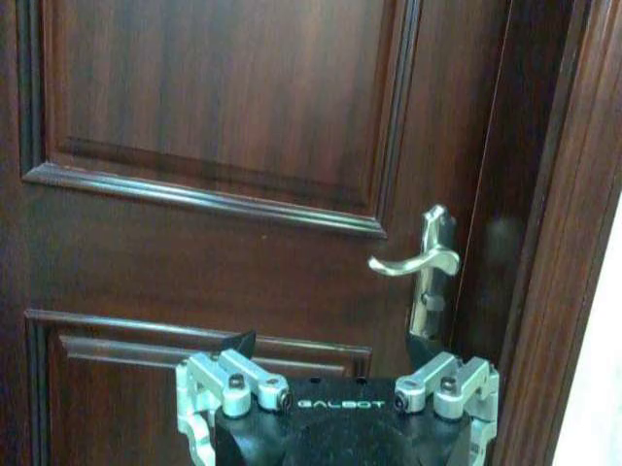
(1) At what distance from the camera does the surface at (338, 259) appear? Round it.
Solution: Approx. 41 cm
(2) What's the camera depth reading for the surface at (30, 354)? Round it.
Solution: Approx. 39 cm
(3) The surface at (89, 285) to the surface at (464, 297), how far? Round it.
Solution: Approx. 48 cm
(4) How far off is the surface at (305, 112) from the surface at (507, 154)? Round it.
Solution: Approx. 24 cm
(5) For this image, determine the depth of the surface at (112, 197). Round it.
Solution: Approx. 37 cm
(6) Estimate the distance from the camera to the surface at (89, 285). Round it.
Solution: Approx. 39 cm
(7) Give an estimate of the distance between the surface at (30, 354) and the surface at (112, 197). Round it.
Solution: Approx. 19 cm
